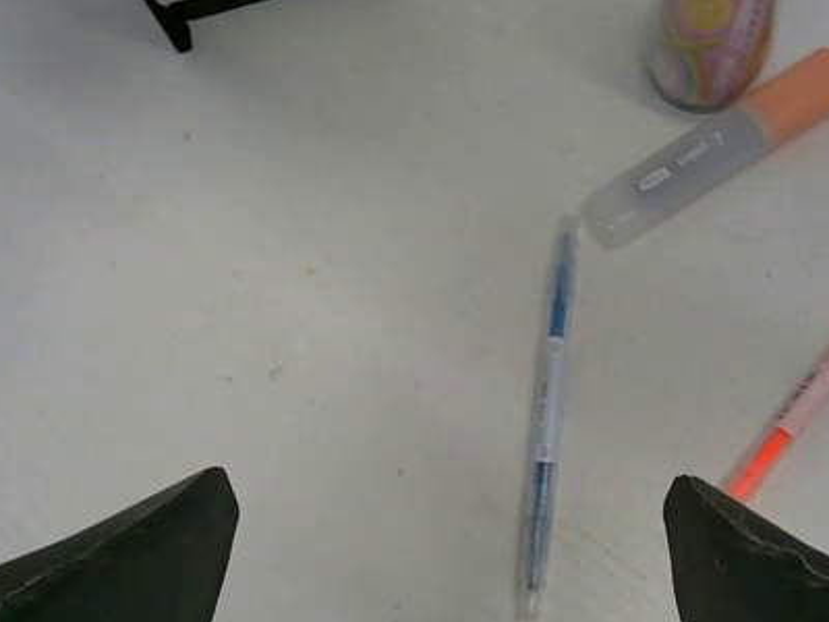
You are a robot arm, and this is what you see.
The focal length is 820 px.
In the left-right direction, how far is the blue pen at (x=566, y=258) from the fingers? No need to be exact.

right 4 centimetres

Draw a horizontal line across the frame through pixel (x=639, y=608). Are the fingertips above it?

yes

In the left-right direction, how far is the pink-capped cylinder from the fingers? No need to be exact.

right 9 centimetres

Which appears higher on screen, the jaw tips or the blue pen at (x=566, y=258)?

the blue pen at (x=566, y=258)

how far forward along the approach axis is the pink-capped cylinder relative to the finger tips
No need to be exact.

approx. 21 centimetres

